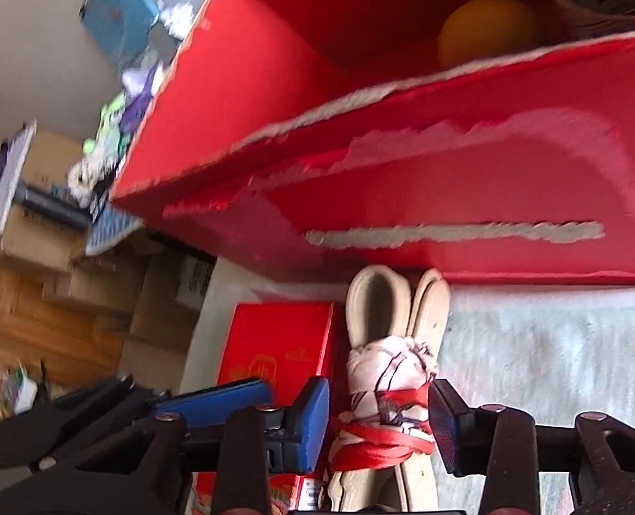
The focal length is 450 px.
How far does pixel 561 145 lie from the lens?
0.088m

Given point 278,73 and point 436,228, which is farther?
point 278,73

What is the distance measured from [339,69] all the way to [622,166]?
10.74 inches

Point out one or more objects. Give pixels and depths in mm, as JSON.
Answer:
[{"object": "red cardboard box", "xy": [500, 170], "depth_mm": 104}, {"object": "floor", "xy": [39, 322], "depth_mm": 1775}]

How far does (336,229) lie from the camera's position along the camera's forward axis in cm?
16.8

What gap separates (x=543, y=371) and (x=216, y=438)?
0.127 m

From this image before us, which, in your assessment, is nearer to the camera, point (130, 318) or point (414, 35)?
point (414, 35)

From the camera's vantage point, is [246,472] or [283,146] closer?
[246,472]

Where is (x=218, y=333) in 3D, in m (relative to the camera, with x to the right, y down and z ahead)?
(-0.071, 0.053, 0.317)

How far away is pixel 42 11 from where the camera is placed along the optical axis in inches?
29.32

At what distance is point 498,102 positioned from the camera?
0.082m

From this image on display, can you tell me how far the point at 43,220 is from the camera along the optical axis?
0.910 metres

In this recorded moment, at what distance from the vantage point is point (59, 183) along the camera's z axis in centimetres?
96.9

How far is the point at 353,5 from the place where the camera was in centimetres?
26.4

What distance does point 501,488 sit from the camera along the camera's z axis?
58 mm

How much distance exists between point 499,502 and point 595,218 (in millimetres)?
89

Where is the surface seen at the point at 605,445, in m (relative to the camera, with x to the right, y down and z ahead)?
(0.051, 0.034, 0.065)

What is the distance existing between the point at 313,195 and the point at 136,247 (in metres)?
1.024
